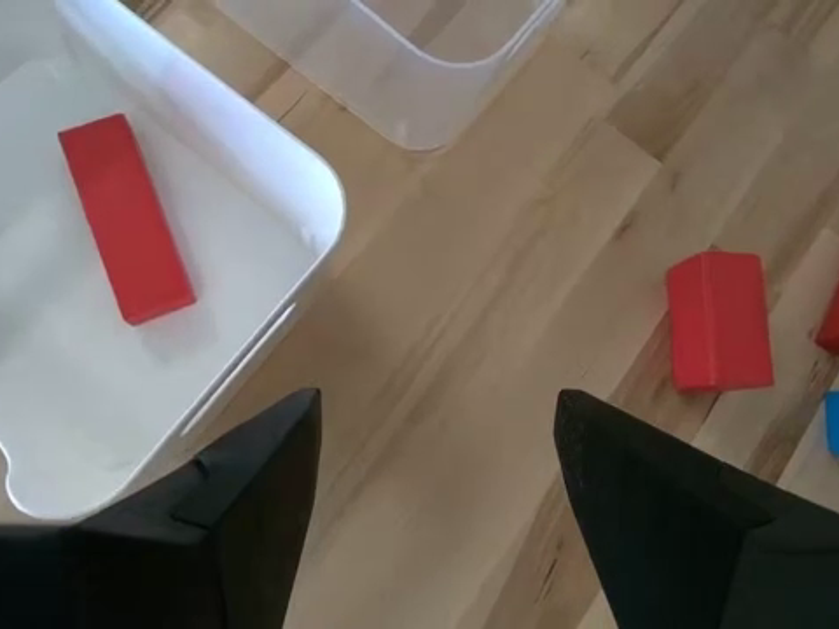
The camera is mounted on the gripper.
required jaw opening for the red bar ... 3.0 cm
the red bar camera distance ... 24.2 cm
